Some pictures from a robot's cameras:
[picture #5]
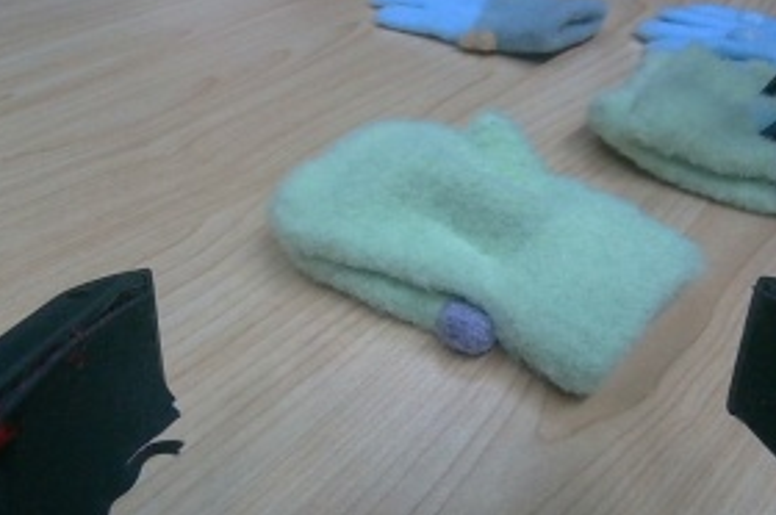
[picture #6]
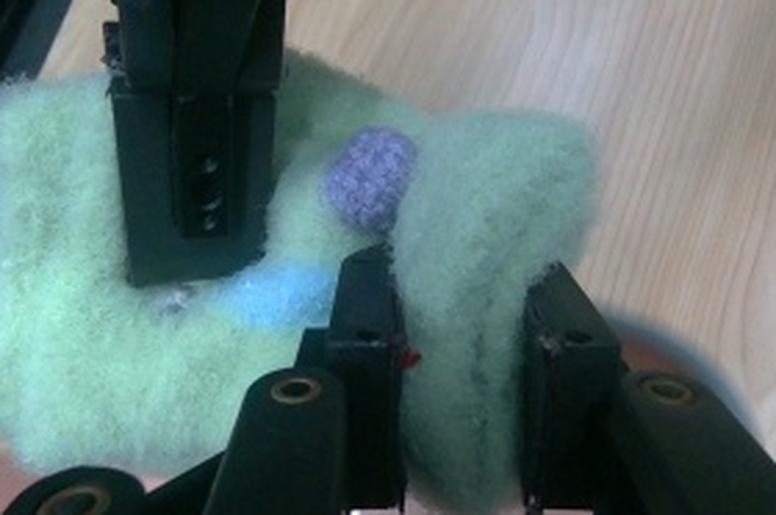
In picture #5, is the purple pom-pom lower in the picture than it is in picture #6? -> yes
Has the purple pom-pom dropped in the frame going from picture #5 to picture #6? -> no
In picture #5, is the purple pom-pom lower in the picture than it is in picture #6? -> yes
